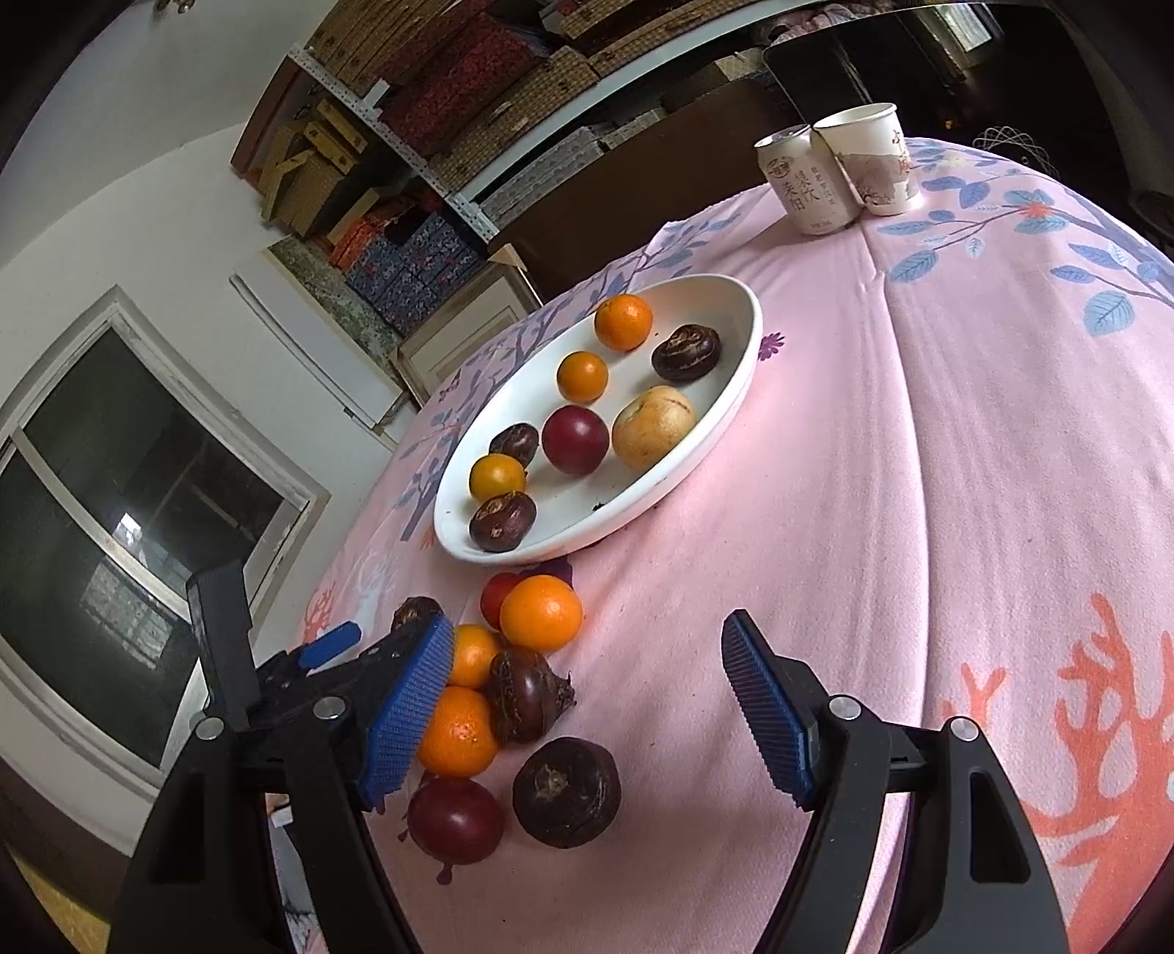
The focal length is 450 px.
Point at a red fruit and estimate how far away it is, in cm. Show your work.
Pixel: (577, 442)
Opposite edges: (550, 415), (599, 464)
Span in the image = sqrt((599 - 550)^2 + (464 - 415)^2) = 69 px
Real span: about 3.9 cm
Depth = focal length * real span / span in the image = 450 * 3.9 / 69 = 25.4 cm
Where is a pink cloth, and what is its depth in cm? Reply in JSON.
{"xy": [935, 494], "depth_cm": 12.5}
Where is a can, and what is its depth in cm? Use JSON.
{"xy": [797, 160], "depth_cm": 24.3}
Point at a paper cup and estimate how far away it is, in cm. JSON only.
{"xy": [890, 190], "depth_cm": 22.0}
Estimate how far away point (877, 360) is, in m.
0.179
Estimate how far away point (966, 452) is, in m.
0.122
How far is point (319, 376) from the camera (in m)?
1.311
